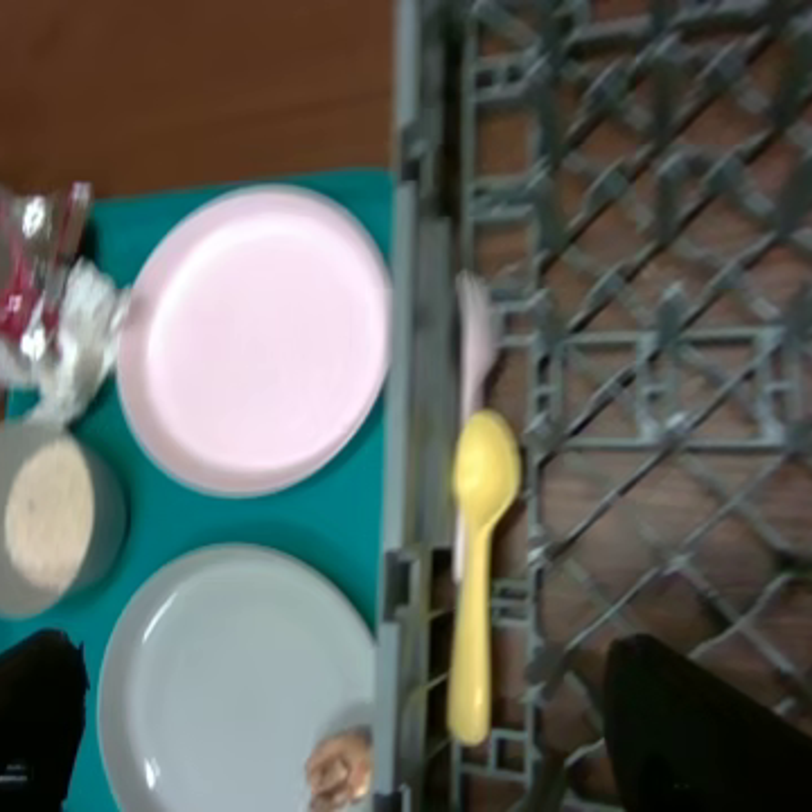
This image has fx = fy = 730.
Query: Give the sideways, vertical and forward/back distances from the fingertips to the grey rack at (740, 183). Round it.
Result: Right by 19cm / up by 2cm / forward by 29cm.
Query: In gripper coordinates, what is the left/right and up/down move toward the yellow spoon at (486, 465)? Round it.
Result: Right by 7cm / down by 10cm.
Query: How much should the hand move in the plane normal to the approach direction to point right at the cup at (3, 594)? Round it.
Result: Left by 22cm / down by 23cm.
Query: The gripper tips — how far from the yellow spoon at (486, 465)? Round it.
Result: 25cm.
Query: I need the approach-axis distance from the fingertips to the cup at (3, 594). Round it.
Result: 30cm.
